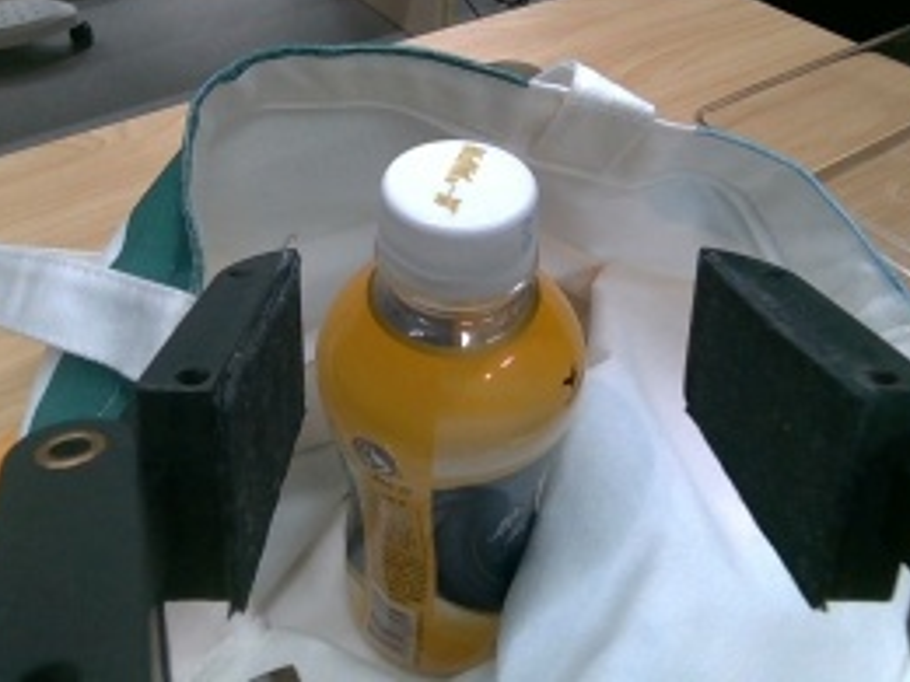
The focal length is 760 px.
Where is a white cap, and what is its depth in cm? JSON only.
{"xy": [456, 236], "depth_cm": 13.2}
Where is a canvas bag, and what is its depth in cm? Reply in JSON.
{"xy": [656, 596], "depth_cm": 20.3}
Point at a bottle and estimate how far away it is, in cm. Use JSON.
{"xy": [449, 337], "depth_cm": 14.7}
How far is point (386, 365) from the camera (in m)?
0.151
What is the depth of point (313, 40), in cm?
185.8
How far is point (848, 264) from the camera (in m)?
0.220
